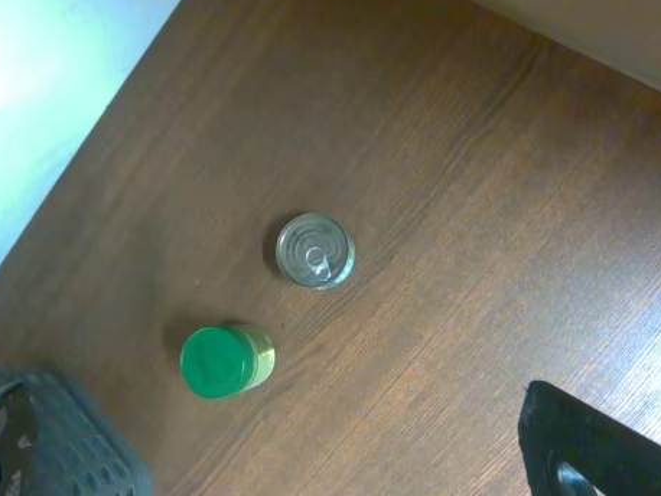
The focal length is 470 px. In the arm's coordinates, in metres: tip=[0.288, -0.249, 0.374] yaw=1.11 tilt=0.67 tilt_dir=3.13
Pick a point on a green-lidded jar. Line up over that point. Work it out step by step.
Green-lidded jar: at (230, 353)
Spot straight below the gripper: (412, 334)
Gap right in the image ≈ -0.153 m
Gap up in the image ≈ -0.017 m
Image right, in the arm's axes = (cos(yaw), sin(yaw)) = (cos(1.11), sin(1.11)) = (0.445, 0.896)
Image up, in the arm's axes = (-sin(yaw), cos(yaw)) = (-0.896, 0.445)
Move = gap right * image right + gap up * image up = -0.153 * (0.445, 0.896) + (-0.017) * (-0.896, 0.445) = (-0.053, -0.145) m
Goal = tip + move = (0.288, -0.249) + (-0.053, -0.145) = (0.235, -0.394) m
Length of the move = sqrt((-0.053)^2 + (-0.145)^2) = 0.154 m
Lined up already (within 0.02 m)? 0.154 >= 0.02, so no
